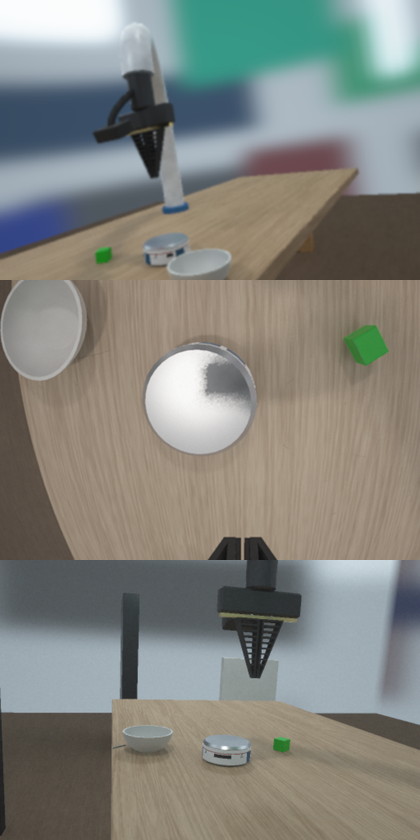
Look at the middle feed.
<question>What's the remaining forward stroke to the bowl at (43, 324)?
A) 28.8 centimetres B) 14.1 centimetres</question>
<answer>B)</answer>
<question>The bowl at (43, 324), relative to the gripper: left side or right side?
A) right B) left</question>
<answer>B)</answer>
